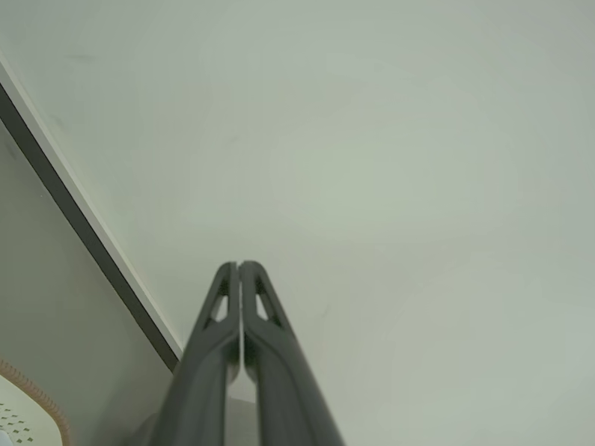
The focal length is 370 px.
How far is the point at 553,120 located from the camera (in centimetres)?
63.4

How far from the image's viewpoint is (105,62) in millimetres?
539

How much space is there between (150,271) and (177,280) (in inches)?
2.42

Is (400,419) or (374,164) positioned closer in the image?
(374,164)

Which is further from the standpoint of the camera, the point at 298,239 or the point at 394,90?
the point at 298,239

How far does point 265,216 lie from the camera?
691 mm

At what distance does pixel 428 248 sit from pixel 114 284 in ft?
2.161

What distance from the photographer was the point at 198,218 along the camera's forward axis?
68.8 cm

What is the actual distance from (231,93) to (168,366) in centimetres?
70.1

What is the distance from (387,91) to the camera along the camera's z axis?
595mm

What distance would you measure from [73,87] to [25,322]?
397 mm

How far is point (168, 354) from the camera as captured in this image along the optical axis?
0.870m

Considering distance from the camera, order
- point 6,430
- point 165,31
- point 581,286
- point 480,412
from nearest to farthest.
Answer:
1. point 6,430
2. point 165,31
3. point 581,286
4. point 480,412

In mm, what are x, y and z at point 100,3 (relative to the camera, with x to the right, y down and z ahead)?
(-284, -324, 500)

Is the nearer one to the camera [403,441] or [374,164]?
[374,164]

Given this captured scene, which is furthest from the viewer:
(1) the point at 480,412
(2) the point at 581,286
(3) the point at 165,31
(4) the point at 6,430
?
(1) the point at 480,412

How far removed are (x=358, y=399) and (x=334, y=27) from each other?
0.863 meters

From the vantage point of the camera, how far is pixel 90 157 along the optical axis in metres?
0.613

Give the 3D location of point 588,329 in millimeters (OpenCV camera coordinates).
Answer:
(620, 230, 860)

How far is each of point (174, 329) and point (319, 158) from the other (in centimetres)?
53.2

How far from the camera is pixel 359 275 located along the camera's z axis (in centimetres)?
76.9

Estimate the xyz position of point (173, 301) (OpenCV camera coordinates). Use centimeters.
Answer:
(-28.1, 17.9, 79.2)

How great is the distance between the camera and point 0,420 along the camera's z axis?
1.165ft
